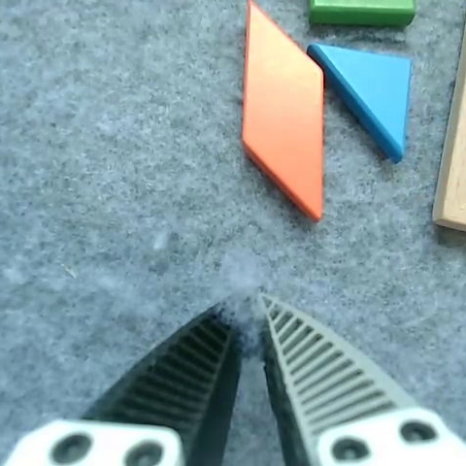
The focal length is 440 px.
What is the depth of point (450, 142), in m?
0.14
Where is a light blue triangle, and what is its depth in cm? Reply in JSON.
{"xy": [371, 82], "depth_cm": 13.9}
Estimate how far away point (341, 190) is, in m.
0.14
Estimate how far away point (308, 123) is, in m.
0.14
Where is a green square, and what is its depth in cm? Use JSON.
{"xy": [338, 16], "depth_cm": 14.6}
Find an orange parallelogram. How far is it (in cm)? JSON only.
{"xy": [282, 101], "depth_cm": 13.7}
